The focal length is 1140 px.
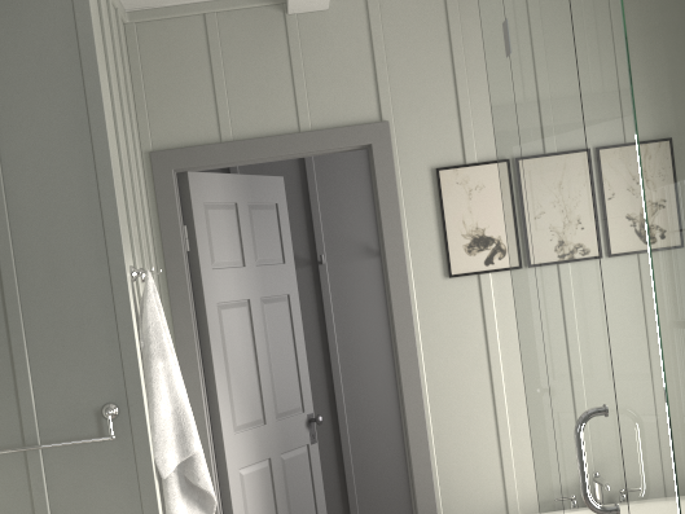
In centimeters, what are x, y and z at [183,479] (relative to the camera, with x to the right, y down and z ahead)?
(-56, 78, 394)

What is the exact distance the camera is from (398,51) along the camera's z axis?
4874 millimetres

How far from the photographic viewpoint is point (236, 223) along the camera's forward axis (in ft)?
16.9

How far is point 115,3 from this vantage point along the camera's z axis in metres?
4.51

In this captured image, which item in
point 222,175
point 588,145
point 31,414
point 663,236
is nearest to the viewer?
point 663,236

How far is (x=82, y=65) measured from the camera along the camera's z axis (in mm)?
3783

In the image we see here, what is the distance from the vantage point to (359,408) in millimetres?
6121

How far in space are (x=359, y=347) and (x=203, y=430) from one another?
155cm

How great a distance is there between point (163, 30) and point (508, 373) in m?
2.03

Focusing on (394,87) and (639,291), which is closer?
(639,291)

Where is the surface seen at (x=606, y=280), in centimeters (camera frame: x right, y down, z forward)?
(51, 5, 225)

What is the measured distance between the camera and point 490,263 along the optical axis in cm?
485

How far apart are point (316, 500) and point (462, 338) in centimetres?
121

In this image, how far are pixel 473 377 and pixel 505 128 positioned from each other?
200 cm

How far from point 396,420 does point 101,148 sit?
2.87 metres

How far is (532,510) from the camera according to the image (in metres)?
4.84

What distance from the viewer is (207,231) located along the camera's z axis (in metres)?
4.94

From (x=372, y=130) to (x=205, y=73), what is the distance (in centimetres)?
74

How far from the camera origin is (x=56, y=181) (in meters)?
3.77

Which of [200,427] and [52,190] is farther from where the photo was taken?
[200,427]

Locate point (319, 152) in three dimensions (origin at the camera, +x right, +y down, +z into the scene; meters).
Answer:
(-0.10, -0.44, 4.86)

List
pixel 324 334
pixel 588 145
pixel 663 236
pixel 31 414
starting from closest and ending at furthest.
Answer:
pixel 663 236, pixel 588 145, pixel 31 414, pixel 324 334

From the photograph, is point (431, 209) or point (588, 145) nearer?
point (588, 145)
